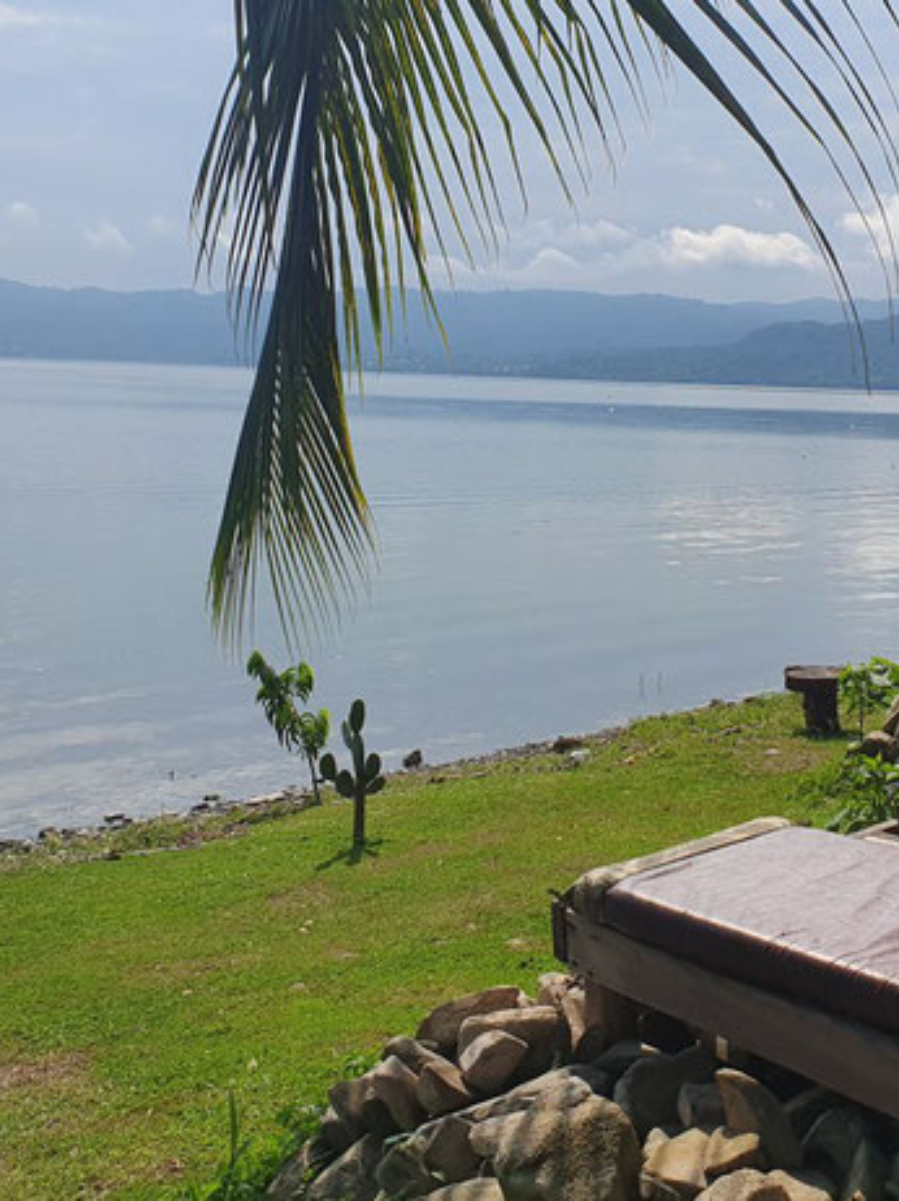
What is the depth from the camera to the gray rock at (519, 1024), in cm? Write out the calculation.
Opposite edges: (456, 1050), (567, 1031)
Real span across the line of sight ≈ 31.2 cm
Span in pixels = √((567 − 456)² + (1050 − 1031)²) = 113 px
Focal length ≈ 1400 px
Distance = focal length × real span ÷ span in pixels = 1400 × 31.2 ÷ 113 = 386.5 cm
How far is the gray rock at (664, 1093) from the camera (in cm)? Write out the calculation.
Opposite edges: (615, 1084), (710, 1083)
Real span across the line of sight ≈ 23.9 cm
Span in pixels = √((710 − 615)² + (1084 − 1083)²) = 95 px
Distance = focal length × real span ÷ span in pixels = 1400 × 23.9 ÷ 95 = 352.2 cm
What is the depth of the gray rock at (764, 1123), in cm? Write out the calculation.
Opposite edges: (718, 1069), (800, 1161)
Real span across the line of sight ≈ 28.0 cm
Span in pixels = √((800 − 718)² + (1161 − 1069)²) = 123 px
Distance = focal length × real span ÷ span in pixels = 1400 × 28.0 ÷ 123 = 318.7 cm
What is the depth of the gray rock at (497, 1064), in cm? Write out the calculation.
Opposite edges: (458, 1058), (527, 1058)
Real span across the line of sight ≈ 18.7 cm
Span in pixels = 527 − 458 = 69 px
Distance = focal length × real span ÷ span in pixels = 1400 × 18.7 ÷ 69 = 379.4 cm
